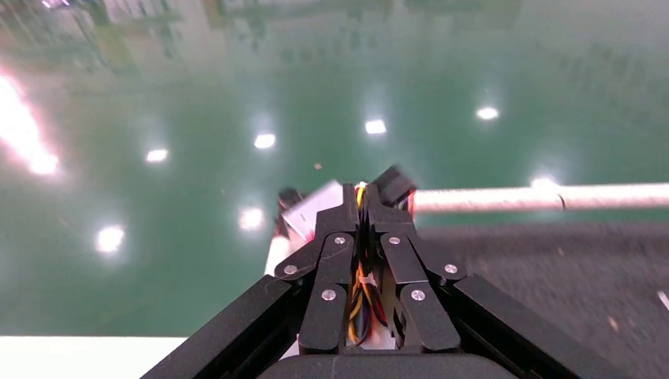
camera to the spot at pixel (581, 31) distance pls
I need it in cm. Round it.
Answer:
Roughly 332 cm
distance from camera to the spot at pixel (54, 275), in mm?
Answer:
Roughly 1430 mm
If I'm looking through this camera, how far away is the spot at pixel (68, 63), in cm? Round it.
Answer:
Roughly 336 cm
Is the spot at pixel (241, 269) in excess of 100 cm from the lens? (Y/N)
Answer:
Y
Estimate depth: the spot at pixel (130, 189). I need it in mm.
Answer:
Roughly 1832 mm
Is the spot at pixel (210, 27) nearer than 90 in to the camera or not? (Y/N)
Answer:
N
